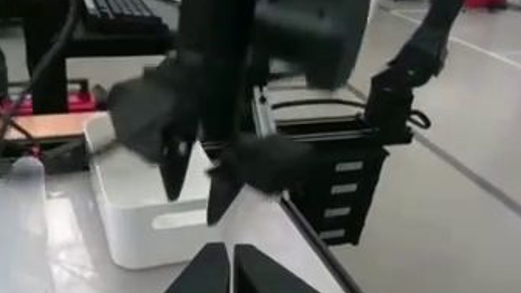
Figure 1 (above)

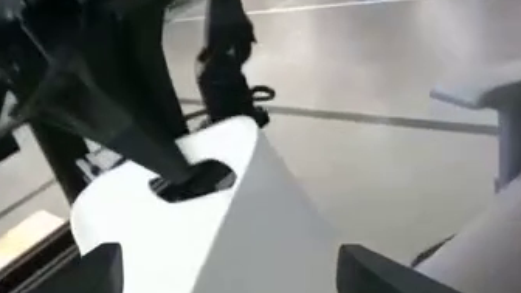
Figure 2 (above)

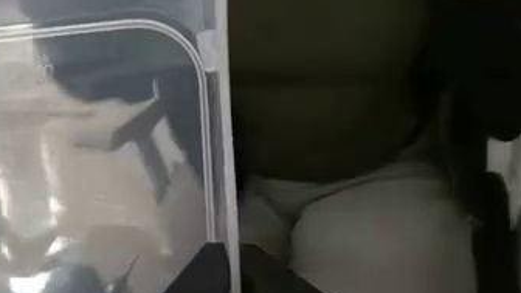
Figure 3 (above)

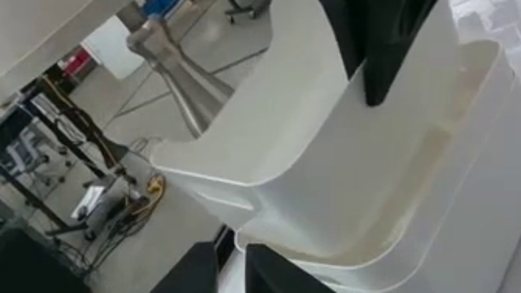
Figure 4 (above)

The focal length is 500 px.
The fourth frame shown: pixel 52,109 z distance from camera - 132 inches
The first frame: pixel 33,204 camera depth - 19 inches
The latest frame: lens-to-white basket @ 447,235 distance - 12 inches
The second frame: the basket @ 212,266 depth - 6 inches
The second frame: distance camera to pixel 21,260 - 20 inches
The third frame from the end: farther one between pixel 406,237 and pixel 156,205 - Pixel 406,237
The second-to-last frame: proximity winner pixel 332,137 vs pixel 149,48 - Pixel 149,48
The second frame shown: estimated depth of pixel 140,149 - 8 inches
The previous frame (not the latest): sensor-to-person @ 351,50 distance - 20 inches
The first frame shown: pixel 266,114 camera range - 25 inches
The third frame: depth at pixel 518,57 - 19 inches
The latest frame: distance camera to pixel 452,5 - 26 inches
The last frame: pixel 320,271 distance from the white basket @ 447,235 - 3 inches
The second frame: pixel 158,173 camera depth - 8 inches
